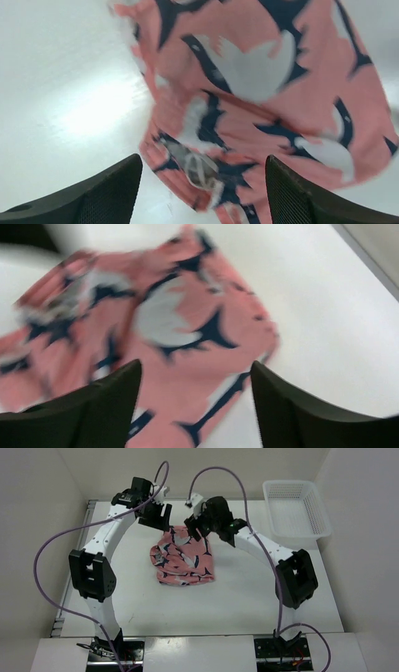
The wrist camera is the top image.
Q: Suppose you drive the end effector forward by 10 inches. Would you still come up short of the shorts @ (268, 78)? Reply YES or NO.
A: NO
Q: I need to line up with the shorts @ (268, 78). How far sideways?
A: right 2.2 inches
